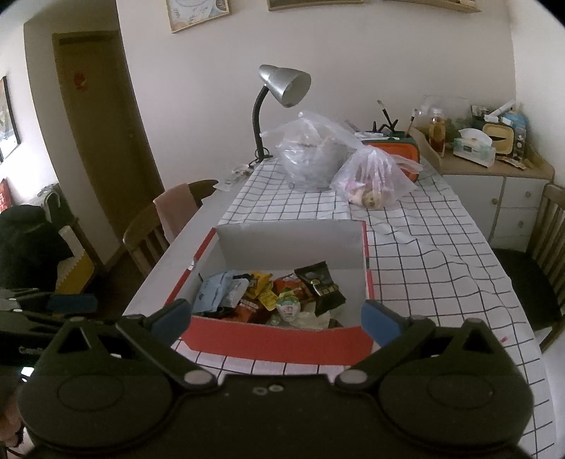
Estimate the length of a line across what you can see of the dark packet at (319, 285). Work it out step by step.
Actual size ≈ 7.4 cm
Edge pixels: (310, 265), (331, 309)
Size in the image = √((331 − 310)² + (309 − 265)²) = 49 px
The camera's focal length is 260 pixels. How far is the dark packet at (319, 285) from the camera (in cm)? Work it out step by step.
Depth = focal length × actual size ÷ size in the image = 260 × 7.4 ÷ 49 = 39.3 cm
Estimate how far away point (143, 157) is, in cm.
251.7
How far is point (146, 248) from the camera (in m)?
0.881
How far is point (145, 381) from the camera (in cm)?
5.0
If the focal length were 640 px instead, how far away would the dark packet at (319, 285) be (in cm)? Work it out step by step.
Depth = focal length × actual size ÷ size in the image = 640 × 7.4 ÷ 49 = 96.7 cm
